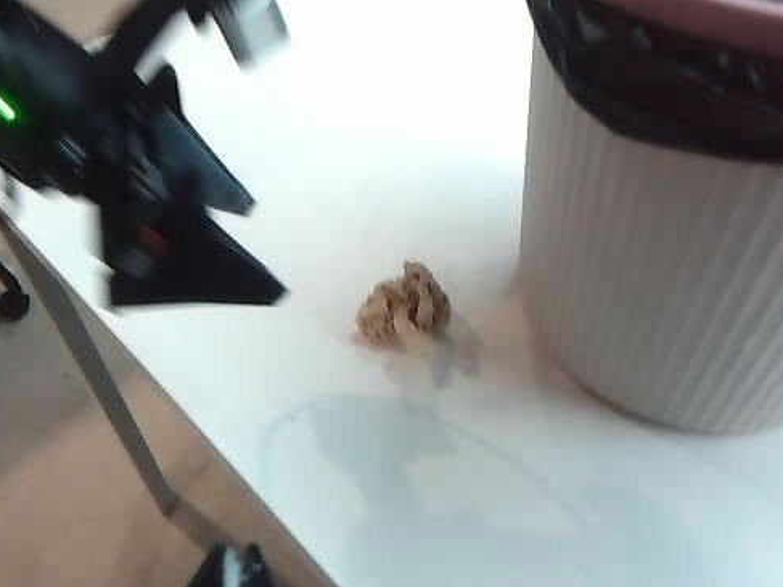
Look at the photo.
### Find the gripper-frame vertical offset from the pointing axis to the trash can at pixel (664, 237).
6.7 cm down

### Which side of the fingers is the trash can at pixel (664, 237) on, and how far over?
15.6 cm right

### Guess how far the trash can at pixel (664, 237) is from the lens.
30.5 cm

